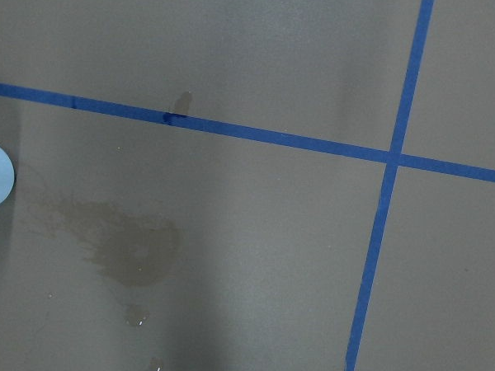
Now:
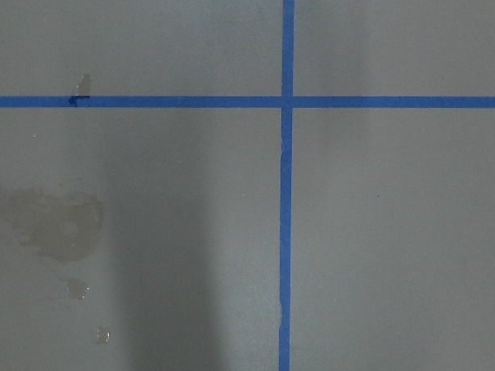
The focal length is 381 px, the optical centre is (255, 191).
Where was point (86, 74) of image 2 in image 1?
[186, 92]
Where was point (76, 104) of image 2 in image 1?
[170, 122]
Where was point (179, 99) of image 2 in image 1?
[281, 136]
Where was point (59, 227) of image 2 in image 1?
[129, 248]
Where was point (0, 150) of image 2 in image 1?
[78, 157]
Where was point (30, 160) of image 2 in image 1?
[109, 173]
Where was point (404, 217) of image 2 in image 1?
[489, 296]
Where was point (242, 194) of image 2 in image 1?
[328, 246]
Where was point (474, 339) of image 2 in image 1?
out of view
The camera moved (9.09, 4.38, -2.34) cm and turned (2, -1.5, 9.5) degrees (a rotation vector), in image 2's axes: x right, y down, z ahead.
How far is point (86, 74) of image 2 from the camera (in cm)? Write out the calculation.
Match in image 1: (186, 92)
Lens distortion: small
With the camera's turn undone = (186, 92) rotated by (-2, 1.5, -9.5) degrees = (183, 118)
Parallax in x = 183 - 86 = 97 px
Pixels from centre = 183 - 255 = -72 px
Depth = (focal length * move right - pixels from centre * move ahead) / parallax = (381 * 9.09 - (-72) * (-2.34)) / 97 = (3463.29 - 168.48) / 97 = 3294.81 / 97 = 34.0 cm
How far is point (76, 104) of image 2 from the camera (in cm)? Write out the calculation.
Match in image 1: (170, 122)
Lens distortion: small
With the camera's turn undone = (170, 122) rotated by (-2, 1.5, -9.5) degrees = (172, 150)
Parallax in x = 172 - 76 = 96 px
Pixels from centre = 172 - 255 = -83 px
Depth = (focal length * move right - pixels from centre * move ahead) / parallax = (381 * 9.09 - (-83) * (-2.34)) / 96 = (3463.29 - 194.22) / 96 = 3269.07 / 96 = 34.1 cm
